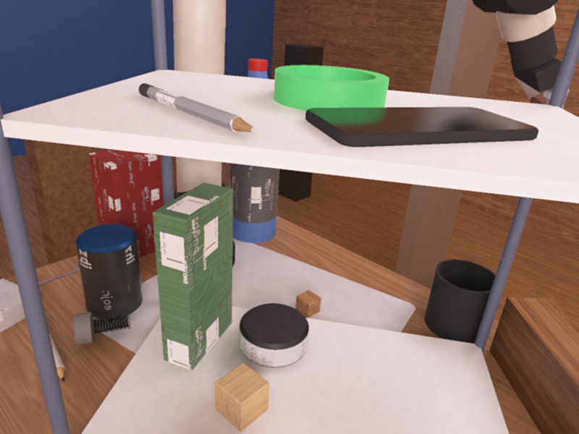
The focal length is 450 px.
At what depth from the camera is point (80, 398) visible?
48.1cm

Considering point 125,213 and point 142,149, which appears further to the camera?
point 125,213

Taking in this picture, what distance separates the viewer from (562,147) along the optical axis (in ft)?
0.992

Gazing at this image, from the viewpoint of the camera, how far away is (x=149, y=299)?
0.643 meters

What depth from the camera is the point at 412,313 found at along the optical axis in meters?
0.654

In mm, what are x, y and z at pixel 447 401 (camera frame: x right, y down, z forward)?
(175, 204, 496)

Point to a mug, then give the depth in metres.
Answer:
(457, 304), 0.578 metres

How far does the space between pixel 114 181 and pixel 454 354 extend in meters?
0.528

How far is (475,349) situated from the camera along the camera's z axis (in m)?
0.577

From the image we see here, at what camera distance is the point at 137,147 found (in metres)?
0.269

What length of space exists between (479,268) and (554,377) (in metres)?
0.191

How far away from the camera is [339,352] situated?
554mm

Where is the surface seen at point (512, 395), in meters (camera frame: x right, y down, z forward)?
(0.260, 0.209, 0.524)

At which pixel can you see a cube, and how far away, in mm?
[308,304], 617 mm

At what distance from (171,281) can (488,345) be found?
16.78 inches

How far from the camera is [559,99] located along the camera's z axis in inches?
17.43

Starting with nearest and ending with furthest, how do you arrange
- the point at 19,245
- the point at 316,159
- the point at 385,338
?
the point at 316,159
the point at 19,245
the point at 385,338

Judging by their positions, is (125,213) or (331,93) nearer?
(331,93)

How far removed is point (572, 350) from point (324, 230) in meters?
1.964

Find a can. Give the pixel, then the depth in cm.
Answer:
[110, 270], 56.4 cm
